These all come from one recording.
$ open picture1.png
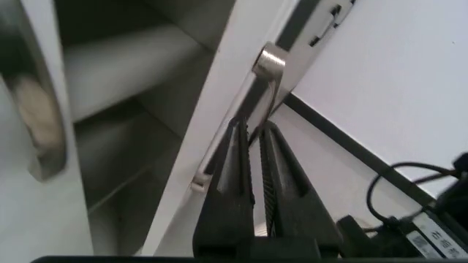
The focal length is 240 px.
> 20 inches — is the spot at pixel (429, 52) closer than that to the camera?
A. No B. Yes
A.
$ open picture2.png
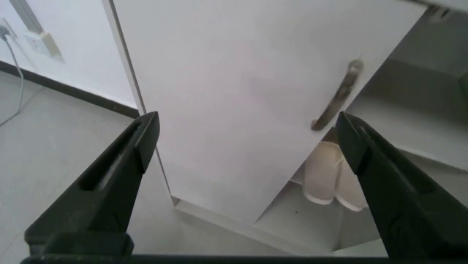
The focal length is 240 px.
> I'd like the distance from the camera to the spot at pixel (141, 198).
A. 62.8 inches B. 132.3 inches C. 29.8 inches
C.
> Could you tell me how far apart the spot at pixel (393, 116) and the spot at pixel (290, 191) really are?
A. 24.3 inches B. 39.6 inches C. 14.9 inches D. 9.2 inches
C.
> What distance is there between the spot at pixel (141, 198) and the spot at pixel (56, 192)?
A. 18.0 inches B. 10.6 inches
B.
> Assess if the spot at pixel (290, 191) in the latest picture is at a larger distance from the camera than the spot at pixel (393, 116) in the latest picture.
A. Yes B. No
A.
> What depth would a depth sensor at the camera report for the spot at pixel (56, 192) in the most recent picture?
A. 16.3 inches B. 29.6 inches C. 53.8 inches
B.
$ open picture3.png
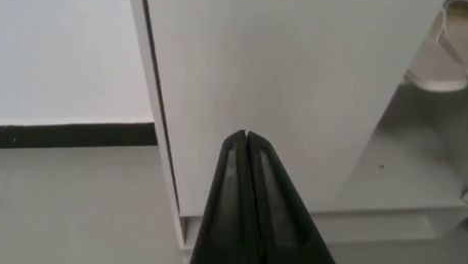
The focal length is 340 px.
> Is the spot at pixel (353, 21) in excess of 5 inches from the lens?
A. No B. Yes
B.
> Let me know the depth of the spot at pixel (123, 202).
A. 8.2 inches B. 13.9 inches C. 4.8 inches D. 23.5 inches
D.
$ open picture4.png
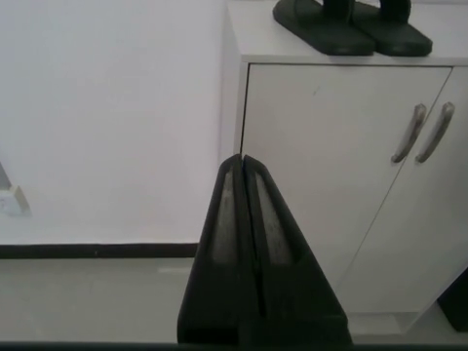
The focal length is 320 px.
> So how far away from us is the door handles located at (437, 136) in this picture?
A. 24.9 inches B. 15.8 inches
B.
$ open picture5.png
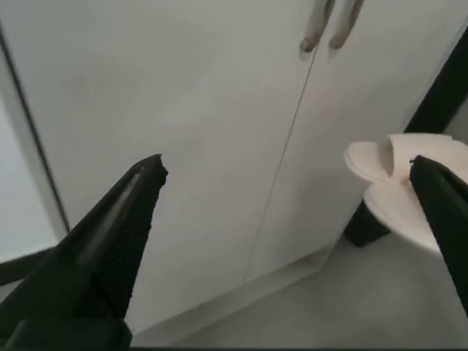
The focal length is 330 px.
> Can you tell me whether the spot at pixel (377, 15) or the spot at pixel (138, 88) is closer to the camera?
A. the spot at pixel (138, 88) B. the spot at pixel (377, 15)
A.
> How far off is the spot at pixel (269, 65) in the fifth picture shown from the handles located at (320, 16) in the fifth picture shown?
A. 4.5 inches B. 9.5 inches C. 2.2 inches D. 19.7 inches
C.
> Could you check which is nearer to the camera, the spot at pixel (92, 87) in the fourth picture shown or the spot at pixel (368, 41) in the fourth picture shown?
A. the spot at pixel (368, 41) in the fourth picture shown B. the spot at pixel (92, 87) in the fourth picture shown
A.
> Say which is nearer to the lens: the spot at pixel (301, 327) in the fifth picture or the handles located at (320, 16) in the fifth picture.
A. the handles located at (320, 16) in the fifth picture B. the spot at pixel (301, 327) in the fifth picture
A.
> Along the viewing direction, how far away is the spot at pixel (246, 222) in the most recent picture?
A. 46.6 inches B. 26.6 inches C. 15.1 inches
C.
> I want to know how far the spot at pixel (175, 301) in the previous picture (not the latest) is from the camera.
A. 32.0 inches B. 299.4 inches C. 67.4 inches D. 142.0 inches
A.
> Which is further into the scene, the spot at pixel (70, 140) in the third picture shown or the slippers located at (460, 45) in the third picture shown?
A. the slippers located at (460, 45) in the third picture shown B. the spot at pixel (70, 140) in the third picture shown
B.
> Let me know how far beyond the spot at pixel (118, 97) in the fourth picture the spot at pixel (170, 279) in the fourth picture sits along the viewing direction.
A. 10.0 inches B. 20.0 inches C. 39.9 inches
A.
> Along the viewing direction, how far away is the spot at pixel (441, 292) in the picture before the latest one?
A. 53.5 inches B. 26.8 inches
B.
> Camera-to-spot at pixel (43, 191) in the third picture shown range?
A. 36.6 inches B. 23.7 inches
B.
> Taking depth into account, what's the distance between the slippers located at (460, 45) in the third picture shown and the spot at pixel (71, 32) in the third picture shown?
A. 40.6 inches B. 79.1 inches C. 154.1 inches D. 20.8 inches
D.
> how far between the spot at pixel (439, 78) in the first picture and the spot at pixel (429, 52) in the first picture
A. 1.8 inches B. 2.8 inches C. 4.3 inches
C.
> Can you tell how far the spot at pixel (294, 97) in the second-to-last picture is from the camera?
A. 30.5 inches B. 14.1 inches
B.
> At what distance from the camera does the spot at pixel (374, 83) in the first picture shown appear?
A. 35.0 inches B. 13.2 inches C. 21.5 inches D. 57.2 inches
A.
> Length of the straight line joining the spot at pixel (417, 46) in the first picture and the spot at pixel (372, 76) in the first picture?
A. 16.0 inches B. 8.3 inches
B.
